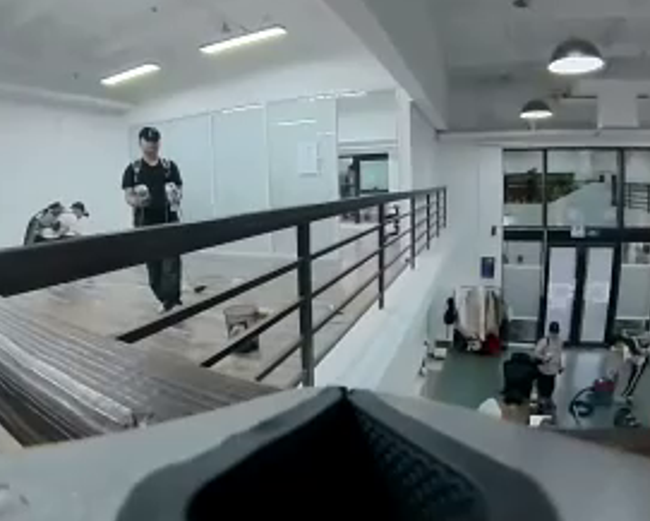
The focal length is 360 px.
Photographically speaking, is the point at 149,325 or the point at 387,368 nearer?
the point at 149,325

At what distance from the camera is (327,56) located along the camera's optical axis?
177.38 inches

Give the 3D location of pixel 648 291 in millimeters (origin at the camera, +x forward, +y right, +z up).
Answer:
(6005, 6755, -873)

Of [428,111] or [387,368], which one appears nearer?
[387,368]

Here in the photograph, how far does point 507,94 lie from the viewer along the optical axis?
599.1 centimetres

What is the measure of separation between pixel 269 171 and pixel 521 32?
14.052ft

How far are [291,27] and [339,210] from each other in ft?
13.620

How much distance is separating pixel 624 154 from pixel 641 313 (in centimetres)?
339.6

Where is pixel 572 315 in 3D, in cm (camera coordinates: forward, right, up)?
(675.2, 521.4, -130.8)

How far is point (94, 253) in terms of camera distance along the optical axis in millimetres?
674

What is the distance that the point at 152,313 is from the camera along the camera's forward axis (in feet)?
10.046

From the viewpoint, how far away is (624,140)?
5.378m

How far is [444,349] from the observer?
7499 millimetres

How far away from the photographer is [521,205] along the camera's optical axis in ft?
21.998

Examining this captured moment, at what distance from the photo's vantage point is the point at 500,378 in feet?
19.983

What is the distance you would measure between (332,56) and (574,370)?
23.205 feet

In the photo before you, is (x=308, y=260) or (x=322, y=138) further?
(x=322, y=138)
